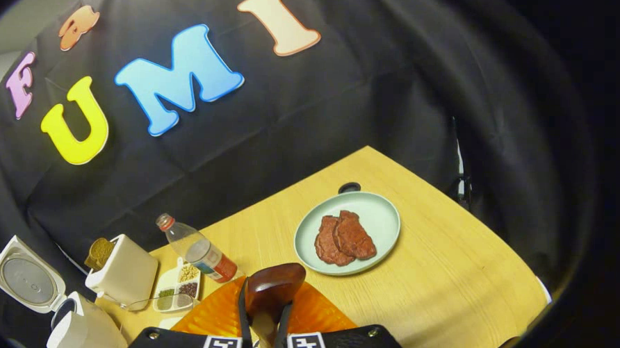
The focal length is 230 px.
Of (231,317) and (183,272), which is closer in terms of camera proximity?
(231,317)

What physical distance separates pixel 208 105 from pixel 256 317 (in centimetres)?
66.8

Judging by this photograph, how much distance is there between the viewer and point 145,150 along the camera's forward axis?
1.938 ft

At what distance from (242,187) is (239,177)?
41 millimetres

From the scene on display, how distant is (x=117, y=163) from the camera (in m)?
0.565

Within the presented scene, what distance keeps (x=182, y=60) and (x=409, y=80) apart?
747 millimetres

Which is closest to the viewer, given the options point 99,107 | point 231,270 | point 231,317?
point 231,317

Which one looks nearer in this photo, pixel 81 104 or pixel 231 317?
pixel 231 317

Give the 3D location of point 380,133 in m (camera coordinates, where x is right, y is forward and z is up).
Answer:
(0.252, 0.756, 0.158)

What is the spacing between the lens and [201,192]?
0.696m

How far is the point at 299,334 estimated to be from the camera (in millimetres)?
68

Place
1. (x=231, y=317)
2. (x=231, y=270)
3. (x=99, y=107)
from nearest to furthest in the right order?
(x=231, y=317), (x=231, y=270), (x=99, y=107)

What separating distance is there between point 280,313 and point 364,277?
0.280m

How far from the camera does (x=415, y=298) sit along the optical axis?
0.836 ft

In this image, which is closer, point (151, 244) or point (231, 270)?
point (231, 270)

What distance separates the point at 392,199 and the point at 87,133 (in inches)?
37.93

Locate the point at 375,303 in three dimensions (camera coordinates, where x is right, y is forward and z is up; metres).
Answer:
(0.111, 0.277, -0.214)

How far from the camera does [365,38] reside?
613 millimetres

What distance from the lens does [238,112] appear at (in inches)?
25.12

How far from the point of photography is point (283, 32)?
0.572m

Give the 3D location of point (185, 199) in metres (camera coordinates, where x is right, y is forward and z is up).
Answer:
(-0.427, 0.688, -0.101)

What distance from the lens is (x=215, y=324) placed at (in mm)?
72

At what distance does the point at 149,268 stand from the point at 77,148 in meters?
0.572
